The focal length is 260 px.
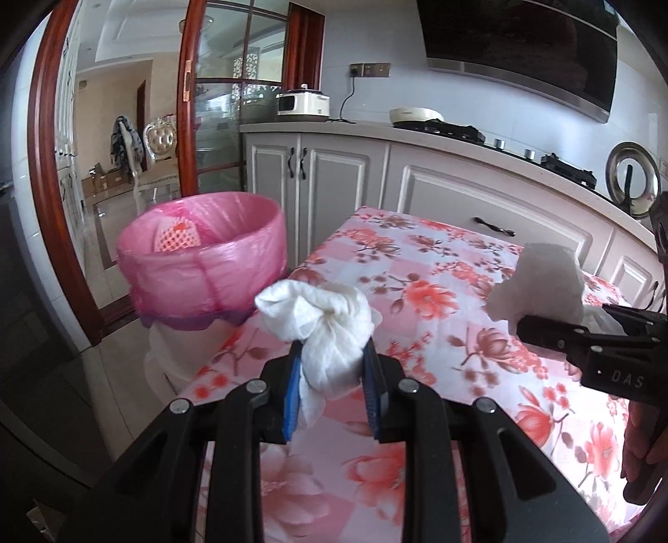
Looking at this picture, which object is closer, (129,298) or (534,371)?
(534,371)

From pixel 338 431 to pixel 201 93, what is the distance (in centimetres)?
144.2

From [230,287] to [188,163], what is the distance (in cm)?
111.4

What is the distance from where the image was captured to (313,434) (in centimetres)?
16.4

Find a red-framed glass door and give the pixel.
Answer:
[209, 138]

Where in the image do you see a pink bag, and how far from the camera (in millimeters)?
(201,259), 228 millimeters

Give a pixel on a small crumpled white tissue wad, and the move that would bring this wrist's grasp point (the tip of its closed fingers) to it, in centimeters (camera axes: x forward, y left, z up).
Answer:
(322,322), offset (-2.3, 0.5, 1.5)

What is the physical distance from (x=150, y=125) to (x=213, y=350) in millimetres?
3576

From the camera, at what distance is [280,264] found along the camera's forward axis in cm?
35.2

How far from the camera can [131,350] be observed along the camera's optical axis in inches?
33.22

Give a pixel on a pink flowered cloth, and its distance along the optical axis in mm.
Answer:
(439, 301), 307 mm

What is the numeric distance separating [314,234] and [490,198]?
2.333 feet

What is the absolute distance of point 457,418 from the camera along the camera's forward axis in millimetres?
64

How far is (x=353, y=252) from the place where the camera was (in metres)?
0.402

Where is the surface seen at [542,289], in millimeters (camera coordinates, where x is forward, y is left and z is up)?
(121, -131, -9)

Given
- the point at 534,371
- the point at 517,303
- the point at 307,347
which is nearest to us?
the point at 307,347

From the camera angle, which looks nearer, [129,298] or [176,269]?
[176,269]

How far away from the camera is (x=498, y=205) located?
594 millimetres

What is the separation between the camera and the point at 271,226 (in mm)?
286

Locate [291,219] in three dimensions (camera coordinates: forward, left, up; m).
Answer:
(1.137, 0.191, 0.249)

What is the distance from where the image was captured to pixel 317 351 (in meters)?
0.099
